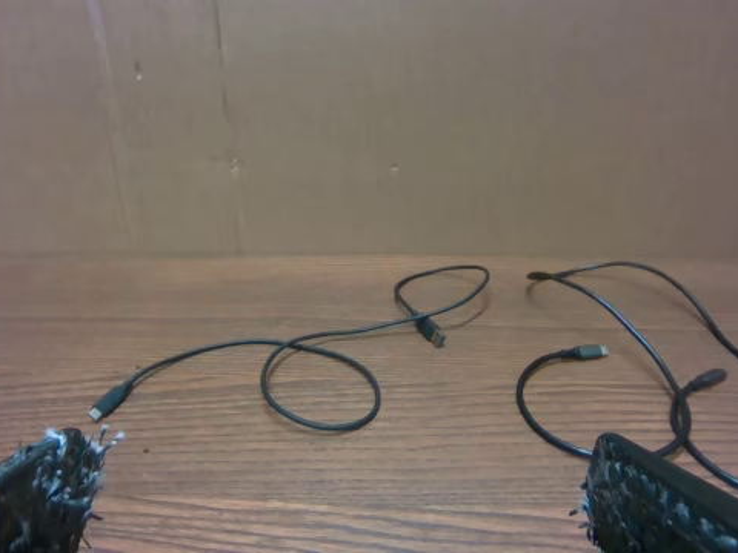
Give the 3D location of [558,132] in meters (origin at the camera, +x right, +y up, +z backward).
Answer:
(0.214, 0.163, -0.571)

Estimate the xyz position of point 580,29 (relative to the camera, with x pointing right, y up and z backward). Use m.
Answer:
(0.220, 0.258, -0.526)

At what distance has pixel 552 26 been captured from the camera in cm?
52.6

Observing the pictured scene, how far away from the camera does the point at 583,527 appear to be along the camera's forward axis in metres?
0.288

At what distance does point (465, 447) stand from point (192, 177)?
0.452 meters

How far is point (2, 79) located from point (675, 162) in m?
0.787

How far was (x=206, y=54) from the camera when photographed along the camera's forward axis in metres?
0.545

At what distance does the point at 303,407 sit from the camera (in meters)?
0.379

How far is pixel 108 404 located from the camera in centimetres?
37.4

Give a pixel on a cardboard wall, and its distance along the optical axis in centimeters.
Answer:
(352, 125), 57.3 centimeters

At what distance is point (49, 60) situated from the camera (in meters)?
0.551

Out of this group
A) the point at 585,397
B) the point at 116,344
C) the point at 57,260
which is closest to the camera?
the point at 585,397

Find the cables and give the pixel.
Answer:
[334,423]

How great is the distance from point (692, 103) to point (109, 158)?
0.674 m

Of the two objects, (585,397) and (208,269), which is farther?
(208,269)

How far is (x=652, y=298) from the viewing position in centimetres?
53.2

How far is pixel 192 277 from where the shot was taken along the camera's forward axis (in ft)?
1.916

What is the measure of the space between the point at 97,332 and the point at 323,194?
0.293m

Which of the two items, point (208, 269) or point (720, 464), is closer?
point (720, 464)
